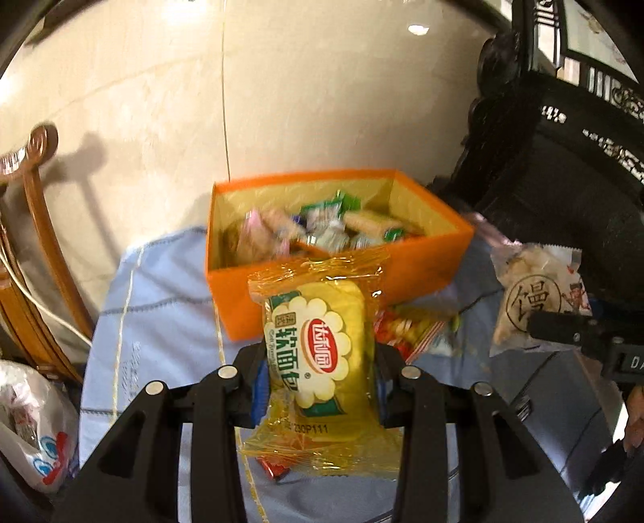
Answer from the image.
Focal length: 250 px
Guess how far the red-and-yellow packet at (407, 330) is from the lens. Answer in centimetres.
Around 24.0 cm.
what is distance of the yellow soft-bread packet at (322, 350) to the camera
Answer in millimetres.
Around 89 mm.
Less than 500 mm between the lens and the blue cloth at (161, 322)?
Yes.
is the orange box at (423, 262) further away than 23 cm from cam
Yes.
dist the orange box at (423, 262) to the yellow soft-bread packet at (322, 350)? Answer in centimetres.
Around 24.7 cm.
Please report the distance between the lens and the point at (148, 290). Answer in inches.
Around 13.0 in.
